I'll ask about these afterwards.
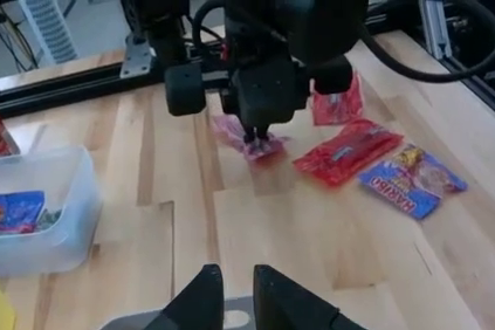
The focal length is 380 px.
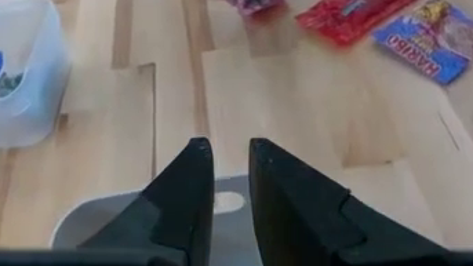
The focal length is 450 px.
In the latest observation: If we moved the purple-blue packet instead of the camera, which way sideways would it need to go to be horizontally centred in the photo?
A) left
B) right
A) left

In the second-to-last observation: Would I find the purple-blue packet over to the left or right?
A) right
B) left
A) right

